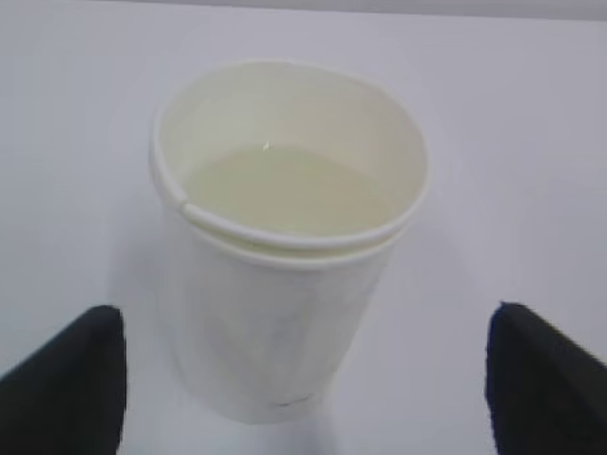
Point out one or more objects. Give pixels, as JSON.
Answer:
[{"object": "paper cup", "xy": [285, 236]}, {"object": "water", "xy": [289, 188]}]

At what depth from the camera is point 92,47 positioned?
353 millimetres

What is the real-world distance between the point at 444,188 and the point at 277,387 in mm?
134

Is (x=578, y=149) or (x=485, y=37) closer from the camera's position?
(x=578, y=149)

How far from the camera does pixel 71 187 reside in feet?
0.884

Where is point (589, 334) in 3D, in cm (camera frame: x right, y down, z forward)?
(10.7, 4.0, 25.0)

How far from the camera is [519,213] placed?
0.296 m

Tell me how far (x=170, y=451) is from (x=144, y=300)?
57 millimetres

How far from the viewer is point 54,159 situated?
0.281m

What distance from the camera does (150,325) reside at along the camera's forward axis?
0.739 feet

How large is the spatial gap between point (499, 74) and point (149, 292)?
0.859 ft

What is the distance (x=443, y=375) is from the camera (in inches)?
8.90

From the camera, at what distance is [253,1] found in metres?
0.422

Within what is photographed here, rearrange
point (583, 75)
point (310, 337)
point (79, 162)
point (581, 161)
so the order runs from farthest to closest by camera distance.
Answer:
point (583, 75)
point (581, 161)
point (79, 162)
point (310, 337)

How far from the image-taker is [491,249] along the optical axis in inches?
10.90

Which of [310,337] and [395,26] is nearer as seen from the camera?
[310,337]

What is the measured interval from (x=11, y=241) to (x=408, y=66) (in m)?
0.245

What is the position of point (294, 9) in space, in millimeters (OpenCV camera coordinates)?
(-6, -145, 422)
